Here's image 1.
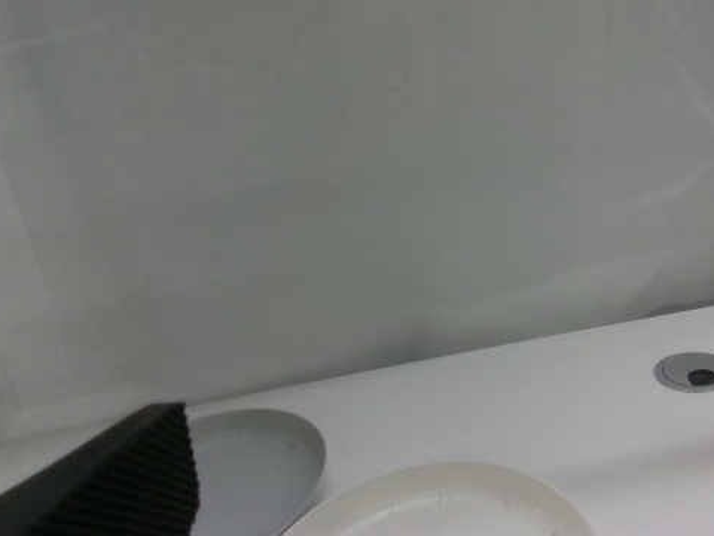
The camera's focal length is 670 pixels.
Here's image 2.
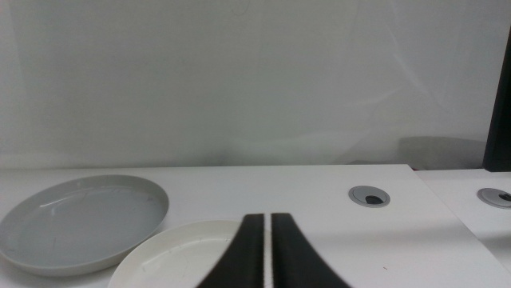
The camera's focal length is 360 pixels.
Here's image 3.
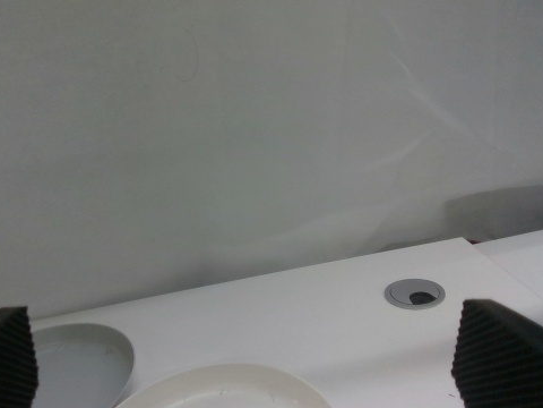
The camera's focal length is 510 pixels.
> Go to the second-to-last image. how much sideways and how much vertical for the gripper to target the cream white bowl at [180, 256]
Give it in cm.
8.6 cm to the left / 17.3 cm down
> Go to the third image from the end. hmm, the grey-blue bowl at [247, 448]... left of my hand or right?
left
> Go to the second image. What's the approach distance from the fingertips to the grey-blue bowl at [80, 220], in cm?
around 28.3 cm
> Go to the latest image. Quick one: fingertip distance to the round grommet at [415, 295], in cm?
around 44.5 cm
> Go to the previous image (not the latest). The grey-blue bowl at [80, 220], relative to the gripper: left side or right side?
left
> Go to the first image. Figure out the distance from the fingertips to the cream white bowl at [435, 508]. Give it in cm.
around 31.7 cm
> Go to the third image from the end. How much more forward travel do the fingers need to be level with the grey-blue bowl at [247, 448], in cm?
around 33.3 cm
